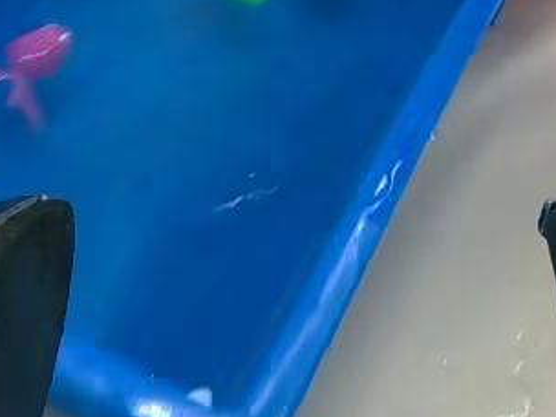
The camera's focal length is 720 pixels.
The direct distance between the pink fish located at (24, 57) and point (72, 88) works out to 2 cm.
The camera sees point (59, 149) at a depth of 23 cm.
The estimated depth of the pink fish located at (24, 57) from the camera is 24 cm.
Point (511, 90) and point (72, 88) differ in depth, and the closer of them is point (72, 88).
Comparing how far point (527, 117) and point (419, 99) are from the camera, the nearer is point (419, 99).
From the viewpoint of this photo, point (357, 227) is 16 cm away.
